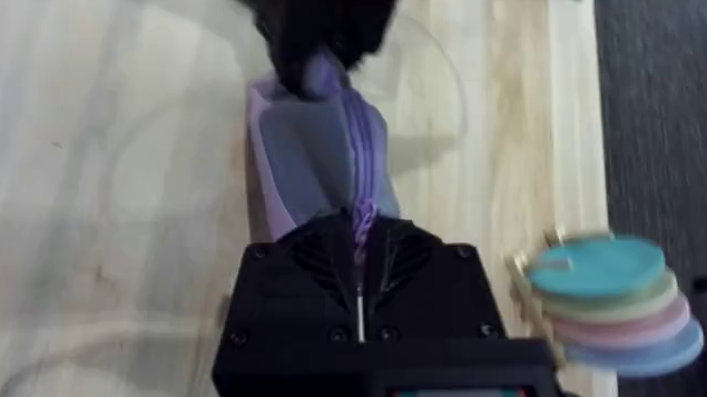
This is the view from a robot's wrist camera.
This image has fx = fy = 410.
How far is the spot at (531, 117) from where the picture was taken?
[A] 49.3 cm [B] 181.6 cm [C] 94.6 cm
A
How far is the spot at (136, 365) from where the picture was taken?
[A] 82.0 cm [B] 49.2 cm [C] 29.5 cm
C
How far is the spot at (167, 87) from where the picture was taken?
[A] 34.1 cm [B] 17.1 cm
A
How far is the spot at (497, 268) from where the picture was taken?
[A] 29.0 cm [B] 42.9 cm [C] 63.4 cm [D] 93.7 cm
B
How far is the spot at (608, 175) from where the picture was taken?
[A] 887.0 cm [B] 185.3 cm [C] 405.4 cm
B
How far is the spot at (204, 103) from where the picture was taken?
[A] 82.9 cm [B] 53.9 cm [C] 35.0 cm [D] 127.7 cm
C
